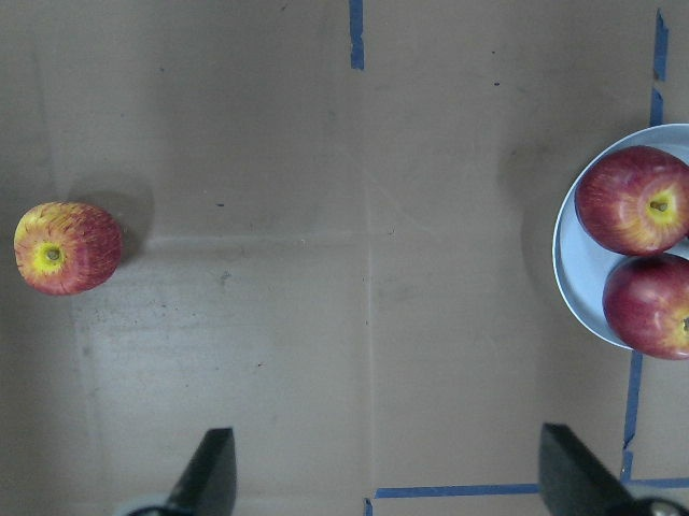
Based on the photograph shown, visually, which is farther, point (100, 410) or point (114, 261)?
point (100, 410)

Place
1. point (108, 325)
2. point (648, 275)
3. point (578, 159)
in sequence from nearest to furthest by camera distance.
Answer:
point (648, 275), point (578, 159), point (108, 325)

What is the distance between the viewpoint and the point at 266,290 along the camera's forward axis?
42.0 centimetres

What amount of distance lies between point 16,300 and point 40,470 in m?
0.16

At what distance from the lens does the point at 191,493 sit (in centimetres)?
11.2

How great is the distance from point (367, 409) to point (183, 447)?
16.9 cm

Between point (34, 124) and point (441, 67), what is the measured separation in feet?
1.06

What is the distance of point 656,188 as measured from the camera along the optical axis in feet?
1.10

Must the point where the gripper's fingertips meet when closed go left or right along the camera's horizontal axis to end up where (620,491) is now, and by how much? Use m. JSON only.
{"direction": "right", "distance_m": 0.049}

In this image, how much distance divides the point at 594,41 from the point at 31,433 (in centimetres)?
57.4

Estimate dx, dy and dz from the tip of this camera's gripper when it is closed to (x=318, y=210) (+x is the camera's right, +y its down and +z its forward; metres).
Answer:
(-0.035, -0.098, 0.246)

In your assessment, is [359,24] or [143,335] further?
[143,335]

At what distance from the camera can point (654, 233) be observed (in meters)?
0.34

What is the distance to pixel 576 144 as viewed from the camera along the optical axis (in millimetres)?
396

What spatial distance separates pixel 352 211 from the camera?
16.02 inches

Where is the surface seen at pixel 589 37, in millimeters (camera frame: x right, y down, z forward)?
(186, -171, 381)

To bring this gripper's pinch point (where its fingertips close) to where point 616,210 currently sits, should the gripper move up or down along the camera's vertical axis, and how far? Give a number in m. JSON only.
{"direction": "up", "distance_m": 0.092}

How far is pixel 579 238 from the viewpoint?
40.2 centimetres

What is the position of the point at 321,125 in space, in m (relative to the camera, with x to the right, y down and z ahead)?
(-0.019, -0.106, 0.394)

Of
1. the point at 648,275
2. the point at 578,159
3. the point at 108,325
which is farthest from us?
the point at 108,325

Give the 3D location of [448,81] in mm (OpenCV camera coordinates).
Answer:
(79, -139, 387)

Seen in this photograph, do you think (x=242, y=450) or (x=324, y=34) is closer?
(x=324, y=34)

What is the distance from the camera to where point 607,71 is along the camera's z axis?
1.266ft

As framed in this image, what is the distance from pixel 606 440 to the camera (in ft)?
1.47

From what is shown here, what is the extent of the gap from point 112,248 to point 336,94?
0.687 feet

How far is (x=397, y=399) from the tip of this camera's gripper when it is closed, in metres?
0.29

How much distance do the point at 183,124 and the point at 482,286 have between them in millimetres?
276
